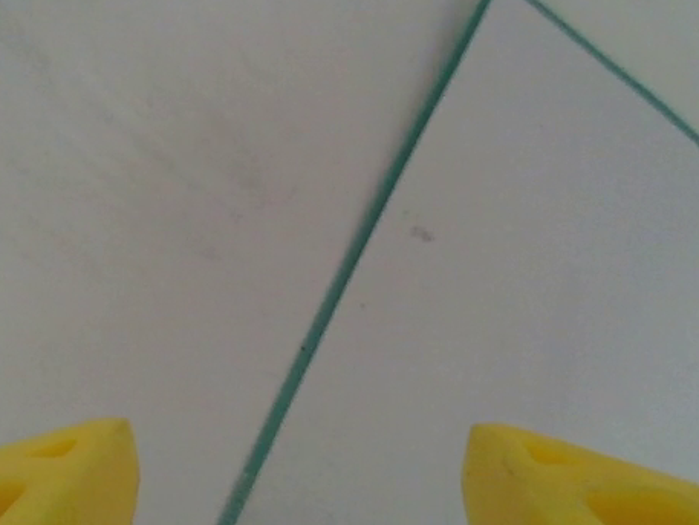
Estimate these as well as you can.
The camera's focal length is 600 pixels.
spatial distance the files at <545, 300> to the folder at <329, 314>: 69 mm
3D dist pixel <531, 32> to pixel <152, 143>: 118 mm
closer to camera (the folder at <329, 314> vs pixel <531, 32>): the folder at <329, 314>
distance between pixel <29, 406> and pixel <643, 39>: 210 mm
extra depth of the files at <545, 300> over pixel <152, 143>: 46 mm
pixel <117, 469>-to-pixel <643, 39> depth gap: 120 mm
